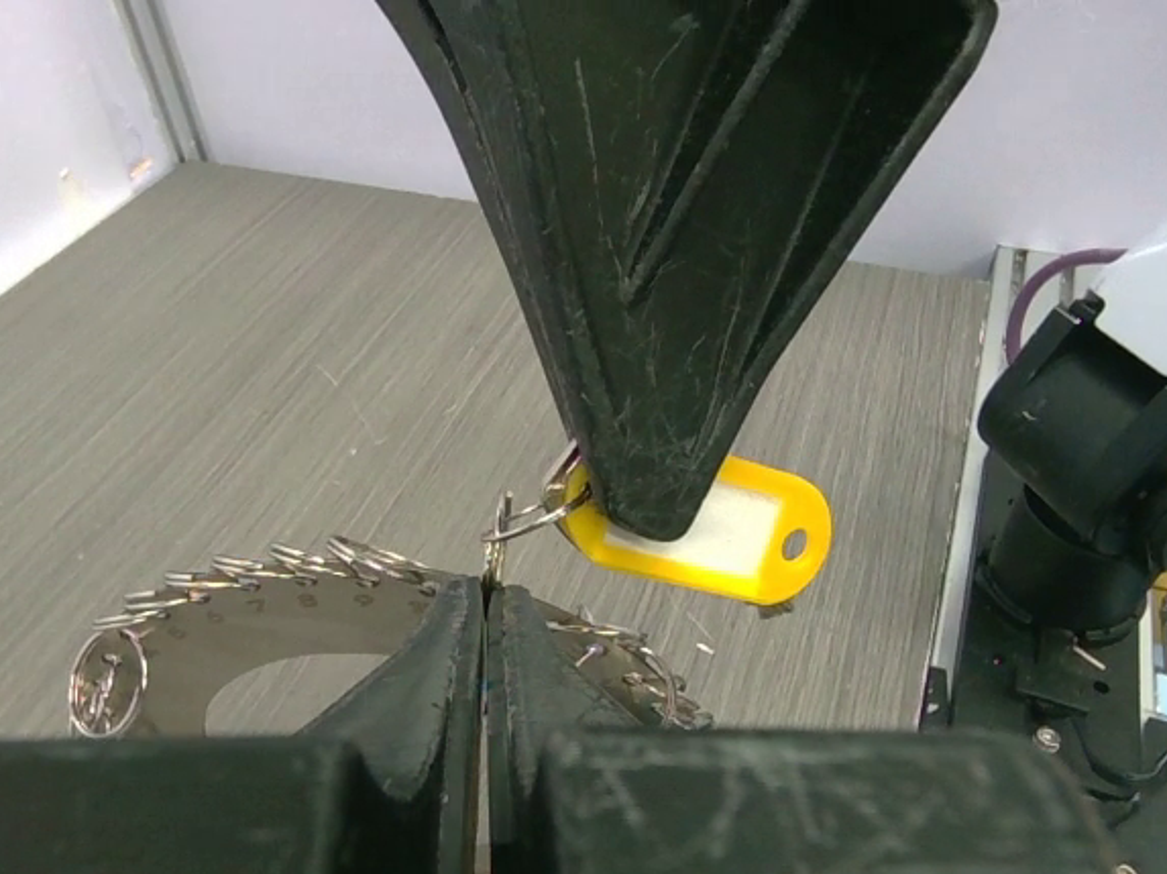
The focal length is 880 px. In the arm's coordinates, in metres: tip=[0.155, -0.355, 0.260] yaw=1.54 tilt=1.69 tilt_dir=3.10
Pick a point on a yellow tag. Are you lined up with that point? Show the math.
Yellow tag: at (764, 514)
Spot straight below the gripper: below the image
Gap right in the image ≈ 0.047 m
Gap up in the image ≈ 0.003 m
Image right, in the arm's axes = (cos(yaw), sin(yaw)) = (cos(1.54), sin(1.54)) = (0.031, 1.000)
Image up, in the arm's axes = (-sin(yaw), cos(yaw)) = (-1.000, 0.031)
Move = gap right × image right + gap up × image up = 0.047 × (0.031, 1.000) + 0.003 × (-1.000, 0.031) = (-0.002, 0.047) m
New position = tip + move = (0.155, -0.355) + (-0.002, 0.047) = (0.153, -0.308) m
Distance to move = √((-0.002)² + 0.047²) = 0.047 m
Lined up (within 0.02 m)? 0.047 ≥ 0.02, so no
